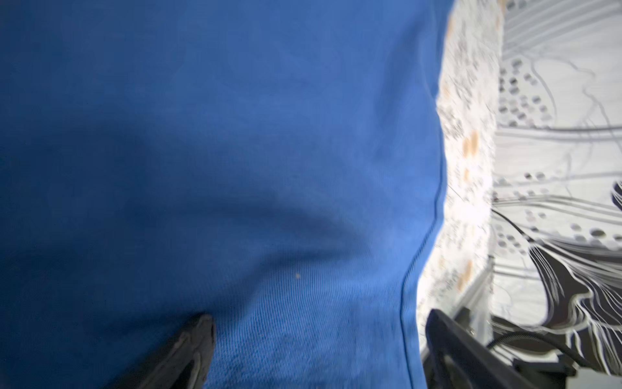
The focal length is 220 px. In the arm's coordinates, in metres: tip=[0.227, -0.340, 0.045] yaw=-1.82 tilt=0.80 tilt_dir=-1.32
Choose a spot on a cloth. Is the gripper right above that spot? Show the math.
Cloth: pixel (223, 157)
Spot straight below the gripper: (281, 293)
Gap right in the picture ≈ -0.025 m
Gap up in the picture ≈ 0.065 m
Picture right, in the arm's axes = (cos(yaw), sin(yaw)) = (cos(-1.82), sin(-1.82)) = (-0.247, -0.969)
Picture up, in the arm's axes = (-sin(yaw), cos(yaw)) = (0.969, -0.247)
Move = gap right × picture right + gap up × picture up = -0.025 × (-0.247, -0.969) + 0.065 × (0.969, -0.247) = (0.069, 0.008) m
New position = tip + move = (0.227, -0.340) + (0.069, 0.008) = (0.296, -0.332) m
Length of the move = √(0.069² + 0.008²) = 0.069 m
Lined up (within 0.02 m)? 0.069 ≥ 0.02, so no
